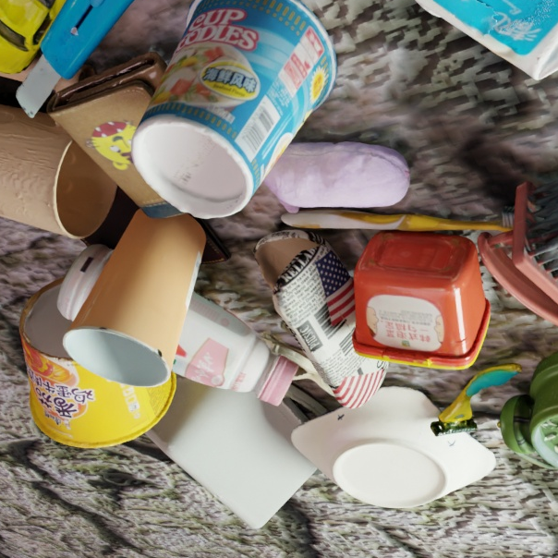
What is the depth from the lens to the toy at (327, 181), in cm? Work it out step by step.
Edges: (264, 179), (410, 171)
Actual size across the line of sight ~ 9.5 cm
Size in the image = sqrt((410 - 264)**2 + (179 - 171)**2) = 146 px
Focal length ~ 850 px
Depth = focal length * actual size / size in the image = 850 * 9.5 / 146 = 55.3 cm
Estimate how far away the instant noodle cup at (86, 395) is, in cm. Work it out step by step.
Edges: (22, 311), (157, 424)
Actual size across the line of sight ~ 16.1 cm
Size in the image = sqrt((157 - 22)**2 + (424 - 311)**2) = 176 px
Depth = focal length * actual size / size in the image = 850 * 16.1 / 176 = 77.8 cm
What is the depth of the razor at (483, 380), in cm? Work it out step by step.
Edges: (510, 363), (446, 434)
Actual size across the line of sight ~ 8.0 cm
Size in the image = sqrt((510 - 446)**2 + (434 - 363)**2) = 96 px
Depth = focal length * actual size / size in the image = 850 * 8.0 / 96 = 70.8 cm
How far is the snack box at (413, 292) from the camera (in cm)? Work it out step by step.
Edges: (421, 232), (421, 366)
Actual size across the line of sight ~ 9.4 cm
Size in the image = 366 - 232 = 134 px
Depth = focal length * actual size / size in the image = 850 * 9.4 / 134 = 59.6 cm
